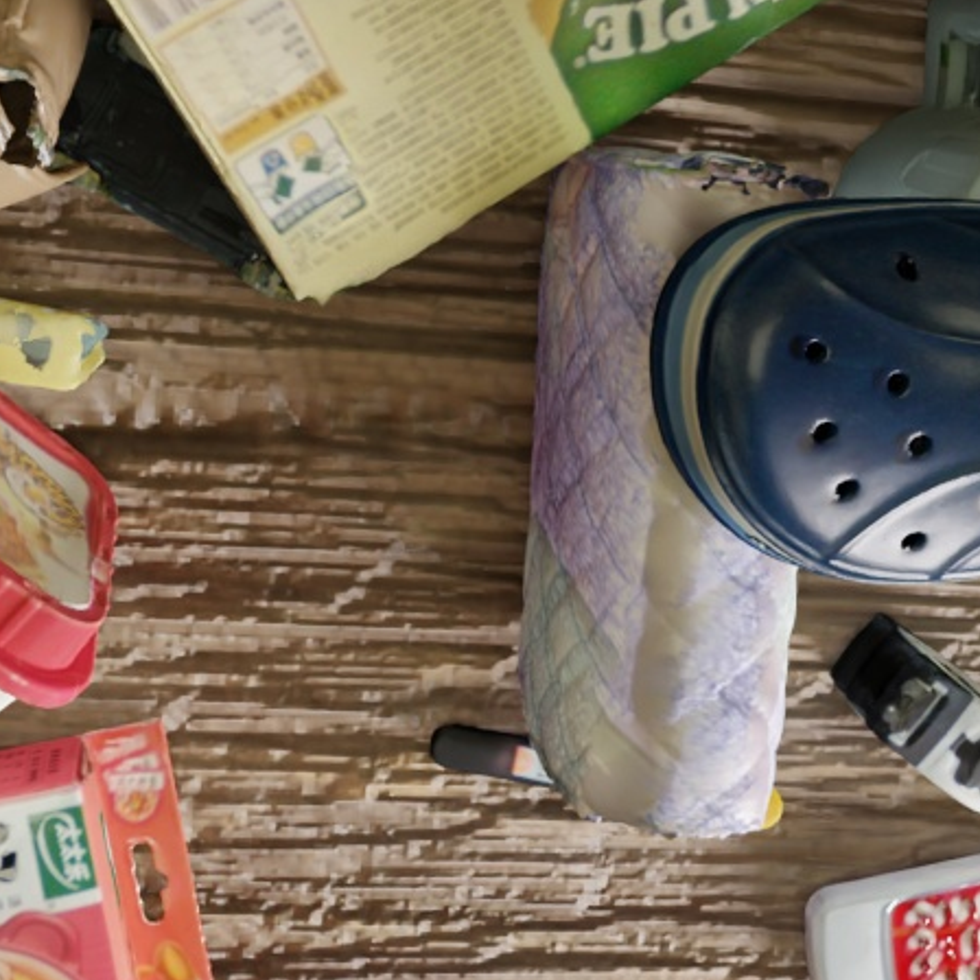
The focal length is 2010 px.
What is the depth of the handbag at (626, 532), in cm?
60.6
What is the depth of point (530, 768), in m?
0.679
